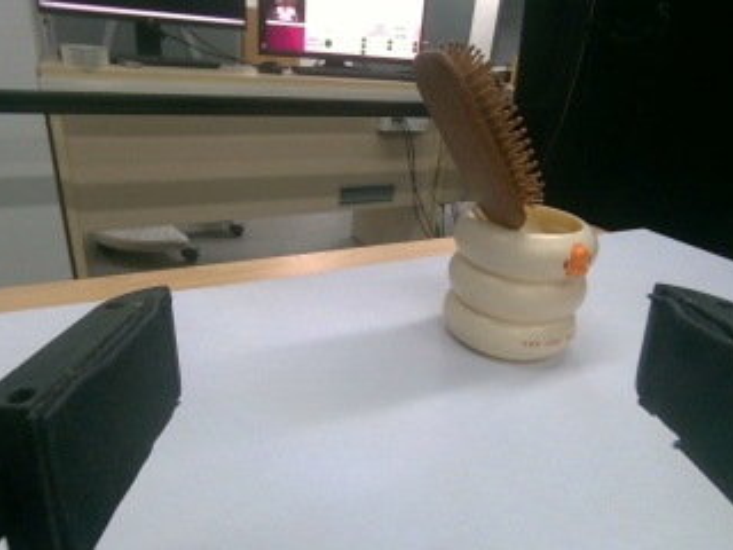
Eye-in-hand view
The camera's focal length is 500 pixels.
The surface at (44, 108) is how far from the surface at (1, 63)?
Somewhere around 30.7 centimetres.
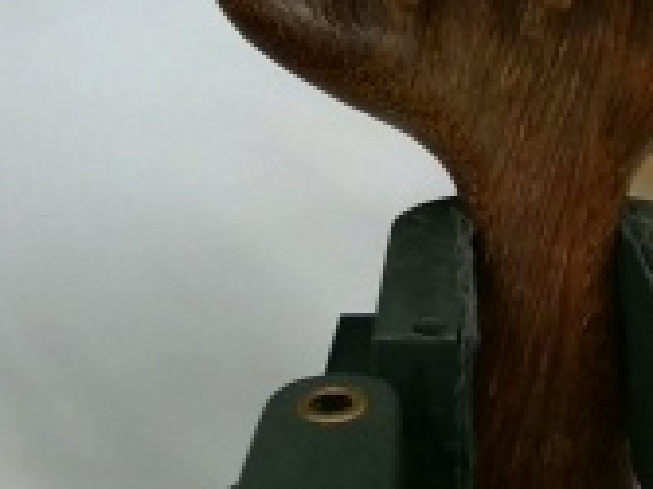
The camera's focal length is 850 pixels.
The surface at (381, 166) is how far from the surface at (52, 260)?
Somewhere around 12.3 centimetres.
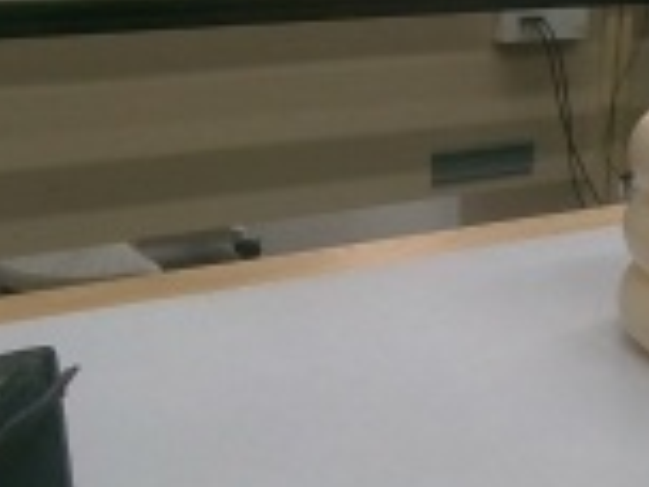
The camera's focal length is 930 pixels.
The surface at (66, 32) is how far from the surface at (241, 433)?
Somewhere around 88.6 centimetres.
